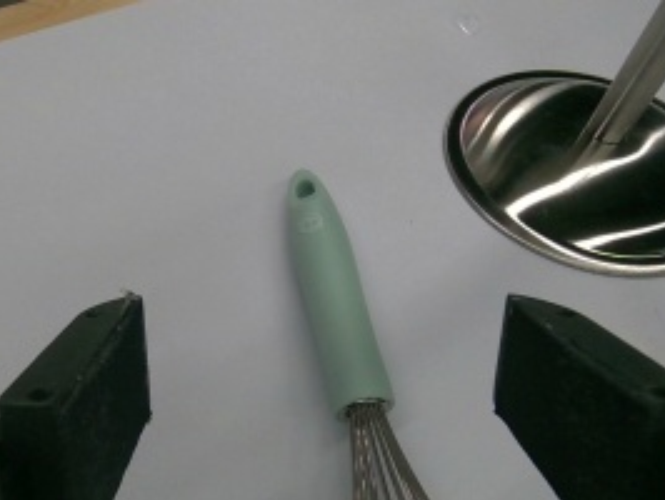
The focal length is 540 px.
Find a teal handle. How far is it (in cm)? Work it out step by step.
Position in the image: (321, 248)
Edge pixels: (302, 299), (358, 284)
Size in pixels = sqrt((358 - 302)^2 + (299 - 284)^2) = 58 px
Actual size: about 2.3 cm
Distance from the camera = focal length * actual size / size in pixels = 540 * 2.3 / 58 = 21.4 cm
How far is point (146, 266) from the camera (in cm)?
24.4
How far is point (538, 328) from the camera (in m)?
0.089
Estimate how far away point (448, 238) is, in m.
0.253
